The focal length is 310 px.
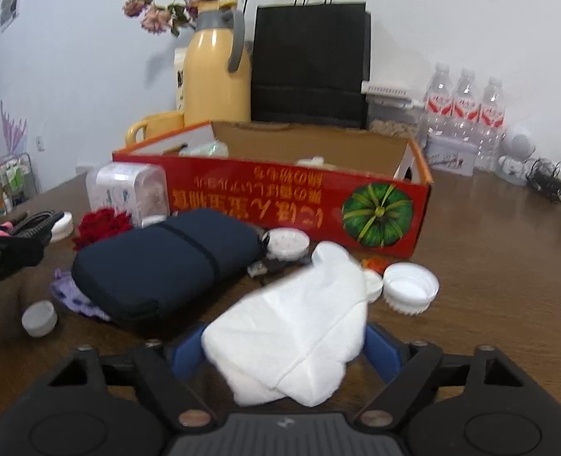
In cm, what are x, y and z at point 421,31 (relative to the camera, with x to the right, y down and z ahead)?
(31.4, -45.9, 54.9)

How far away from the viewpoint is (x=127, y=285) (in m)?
0.142

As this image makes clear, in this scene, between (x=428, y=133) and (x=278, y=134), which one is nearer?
(x=278, y=134)

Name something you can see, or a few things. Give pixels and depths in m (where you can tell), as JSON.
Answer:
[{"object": "open red cardboard box", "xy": [286, 204], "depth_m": 0.267}, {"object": "navy pouch", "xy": [161, 261], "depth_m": 0.166}, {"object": "clear plastic container", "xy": [127, 195]}, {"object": "folded white cloth", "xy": [299, 328], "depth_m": 0.127}]

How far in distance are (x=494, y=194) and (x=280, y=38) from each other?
53.3 cm

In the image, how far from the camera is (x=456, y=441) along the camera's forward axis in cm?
4.0

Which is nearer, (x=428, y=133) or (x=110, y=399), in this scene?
(x=110, y=399)

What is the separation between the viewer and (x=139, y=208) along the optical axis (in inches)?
10.58

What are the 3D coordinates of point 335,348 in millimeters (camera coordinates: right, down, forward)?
(23, 50, 120)

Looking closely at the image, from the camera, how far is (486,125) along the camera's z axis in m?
0.535

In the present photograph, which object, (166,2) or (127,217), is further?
(166,2)

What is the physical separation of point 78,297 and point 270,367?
0.489ft

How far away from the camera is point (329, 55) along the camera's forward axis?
56.2 centimetres

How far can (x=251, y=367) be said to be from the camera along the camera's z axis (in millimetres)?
114

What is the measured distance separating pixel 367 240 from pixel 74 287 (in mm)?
237

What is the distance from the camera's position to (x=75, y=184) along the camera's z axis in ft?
1.490

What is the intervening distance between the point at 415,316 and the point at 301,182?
0.449 feet

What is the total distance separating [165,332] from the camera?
0.176m
